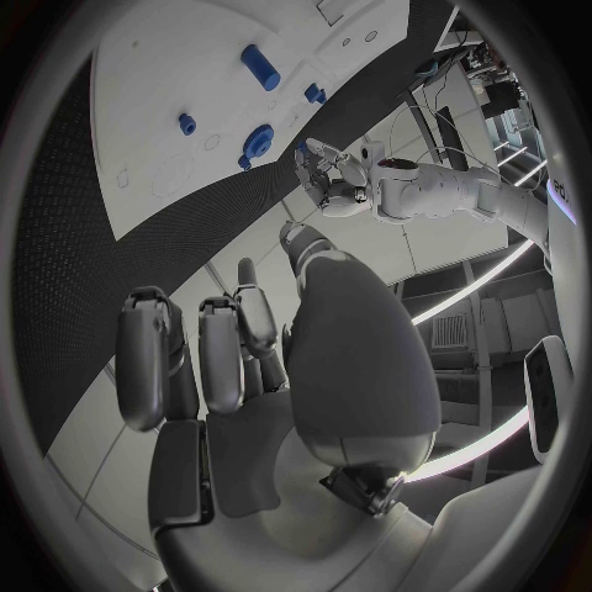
1. Camera-to-point at (x=215, y=271) range? Reply in plain English.
The camera depth at the point at (x=215, y=271) is 1286 millimetres.
2. Straight-line distance, the point at (x=172, y=279) to the point at (x=258, y=110)? Reply in plain English.
The estimated distance from the point at (x=258, y=110) to the point at (x=172, y=279) is 578 millimetres.
3. Checking: how far is the point at (x=265, y=227) from the point at (x=227, y=194)? Reply in plain English.
distance from the point at (x=265, y=227) to the point at (x=227, y=194) is roughly 896 millimetres
4. Range to the point at (x=227, y=194)? Reply in plain English.
Measured from the camera, the point at (x=227, y=194) is 387 millimetres away.
5. Is the camera more than 200 millimetres away from the point at (x=172, y=279)?
yes
6. What distance separates the point at (x=258, y=110) from the camera? Reply in plain English.
Along the camera's viewing axis, the point at (x=258, y=110) is 179 millimetres out.
